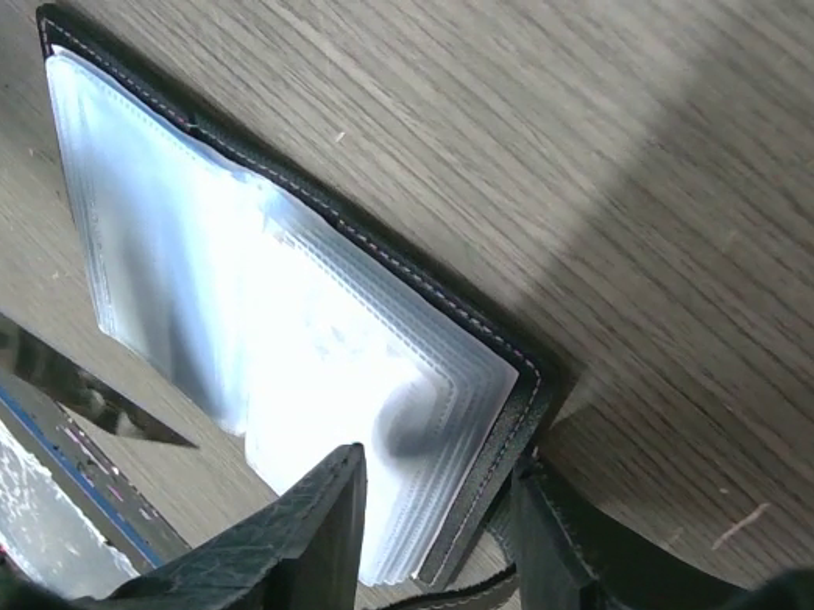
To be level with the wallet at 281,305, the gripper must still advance 3 cm.
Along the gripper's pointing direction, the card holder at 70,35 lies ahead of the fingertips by 9 cm.
